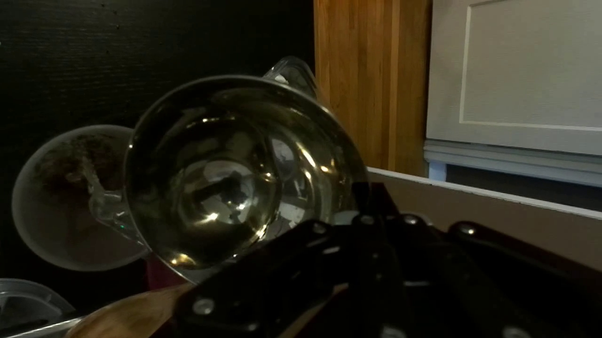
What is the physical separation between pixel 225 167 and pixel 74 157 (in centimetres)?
11.1

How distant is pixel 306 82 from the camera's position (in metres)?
0.467

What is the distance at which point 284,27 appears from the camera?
0.498 metres

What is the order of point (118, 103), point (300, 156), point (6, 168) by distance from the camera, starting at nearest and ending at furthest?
point (300, 156), point (6, 168), point (118, 103)

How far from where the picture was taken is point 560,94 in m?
1.461

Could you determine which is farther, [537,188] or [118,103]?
[537,188]

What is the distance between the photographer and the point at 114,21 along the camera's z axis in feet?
1.190

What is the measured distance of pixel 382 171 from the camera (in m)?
1.301

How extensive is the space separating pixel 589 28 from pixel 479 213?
3.336 feet

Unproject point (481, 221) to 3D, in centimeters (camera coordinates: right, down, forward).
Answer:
(47.6, 13.7, 92.1)

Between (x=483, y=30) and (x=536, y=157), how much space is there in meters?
0.646

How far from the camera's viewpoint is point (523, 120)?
1.583 m

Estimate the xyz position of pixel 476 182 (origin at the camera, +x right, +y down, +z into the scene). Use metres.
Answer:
(0.948, 0.065, 1.890)

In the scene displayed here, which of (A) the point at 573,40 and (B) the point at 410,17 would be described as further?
(B) the point at 410,17

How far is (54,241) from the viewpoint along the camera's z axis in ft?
0.727

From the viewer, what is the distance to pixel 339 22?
152.9 centimetres

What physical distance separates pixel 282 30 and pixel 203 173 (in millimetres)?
361

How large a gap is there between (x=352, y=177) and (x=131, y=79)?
12.30 inches

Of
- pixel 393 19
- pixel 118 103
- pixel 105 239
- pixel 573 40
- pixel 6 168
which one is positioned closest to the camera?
pixel 105 239

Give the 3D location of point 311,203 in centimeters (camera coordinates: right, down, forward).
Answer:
(0.5, 1.9, 20.1)

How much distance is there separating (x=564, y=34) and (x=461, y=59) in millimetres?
425

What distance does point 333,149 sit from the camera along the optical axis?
18.7 centimetres

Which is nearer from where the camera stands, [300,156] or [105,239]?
[300,156]
